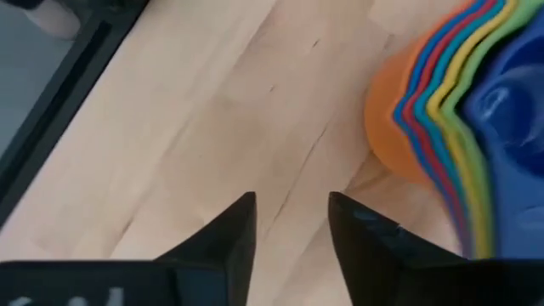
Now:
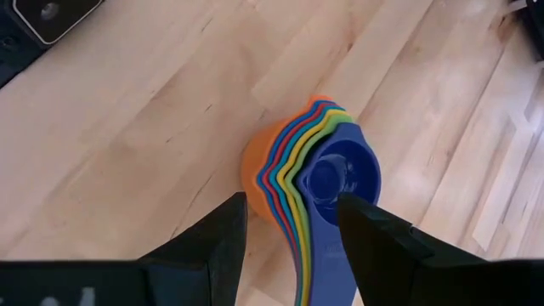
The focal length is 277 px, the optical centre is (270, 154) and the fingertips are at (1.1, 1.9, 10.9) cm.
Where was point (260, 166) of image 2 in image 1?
[396, 98]
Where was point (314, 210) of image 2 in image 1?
[498, 151]
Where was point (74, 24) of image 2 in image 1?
out of view
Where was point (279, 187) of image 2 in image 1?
[431, 122]
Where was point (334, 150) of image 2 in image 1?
[530, 55]
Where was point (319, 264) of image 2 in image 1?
[508, 238]
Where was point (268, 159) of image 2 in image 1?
[408, 86]
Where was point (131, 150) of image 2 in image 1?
[233, 104]
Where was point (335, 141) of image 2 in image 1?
[532, 38]
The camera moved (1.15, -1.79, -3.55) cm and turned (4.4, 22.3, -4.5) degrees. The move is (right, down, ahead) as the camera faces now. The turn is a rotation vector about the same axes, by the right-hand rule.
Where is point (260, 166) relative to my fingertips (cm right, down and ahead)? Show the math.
Match in image 1: (396, 98)
Lens distortion: small
With the camera's turn undone = (396, 98) rotated by (-4.4, -22.3, 4.5) degrees = (283, 129)
Shift in y = 129 - 166 = -37 px
Pixels from centre = 129 - 154 = -25 px
Depth = (focal length × move down - pixels from centre × move ahead) / shift = (277 × (-1.79) - (-25) × (-3.55)) / (-37) = (-495.83 - 88.75) / (-37) = -584.58 / (-37) = 15.8 cm
Right of the camera = (x - centre x) × depth / focal length = (260 - 270) × 15.8 / 277 = -0.6 cm
Down from the camera = (y - centre y) × depth / focal length = (166 - 154) × 15.8 / 277 = 0.7 cm
Offset = (right, down, depth) - fingertips = (-0.6, 0.7, 15.8) - (1.1, 1.9, 10.9) = (-1.7, -1.2, 4.9) cm
Is that point where the fingertips would close? no
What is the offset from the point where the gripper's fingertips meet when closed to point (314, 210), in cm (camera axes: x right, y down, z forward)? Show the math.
Match in image 1: (498, 151)
Lens distortion: small
With the camera's turn undone = (498, 151) rotated by (-4.4, -22.3, 4.5) degrees = (355, 182)
Shift in x = 355 - 314 = 41 px
Pixels from centre = 355 - 270 = 85 px
Depth = (focal length × move right - pixels from centre × move ahead) / shift = (277 × 1.15 - 85 × (-3.55)) / 41 = (318.55 - (-301.75)) / 41 = 620.3 / 41 = 15.1 cm
Right of the camera = (x - centre x) × depth / focal length = (314 - 270) × 15.1 / 277 = 2.4 cm
Down from the camera = (y - centre y) × depth / focal length = (210 - 154) × 15.1 / 277 = 3.1 cm
Offset = (right, down, depth) - fingertips = (2.4, 3.1, 15.1) - (1.1, 1.9, 10.9) = (1.3, 1.2, 4.2) cm
Is that point where the fingertips would close? no
